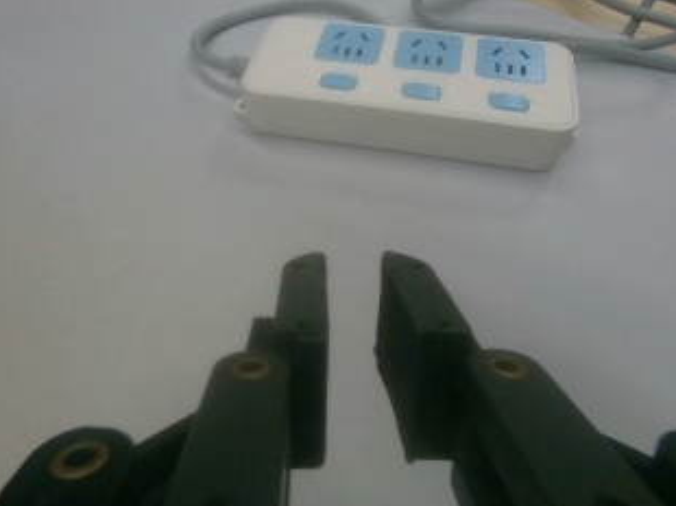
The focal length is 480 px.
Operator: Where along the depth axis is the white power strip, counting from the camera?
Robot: Estimated at 9.1 inches.
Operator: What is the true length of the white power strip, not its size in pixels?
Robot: Best guess, 6.4 inches.
